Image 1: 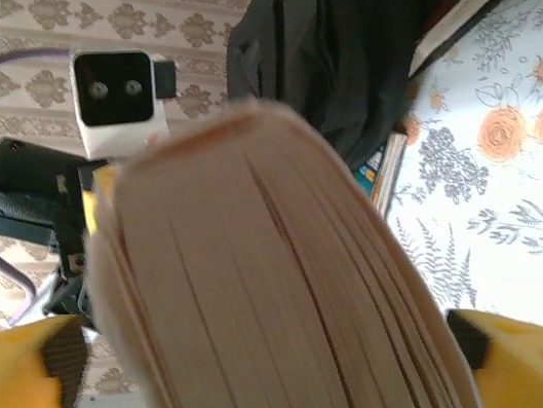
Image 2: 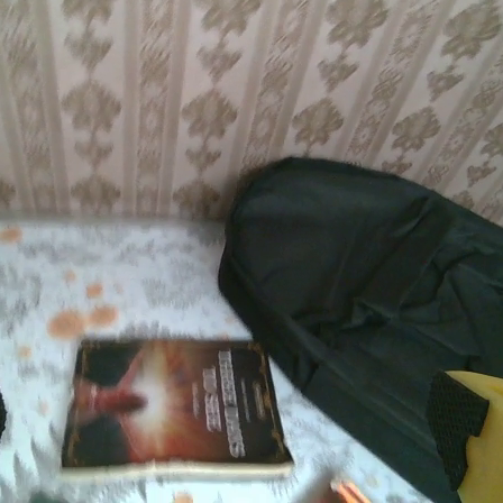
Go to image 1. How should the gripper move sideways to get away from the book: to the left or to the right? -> Left.
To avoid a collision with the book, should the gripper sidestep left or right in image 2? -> Right.
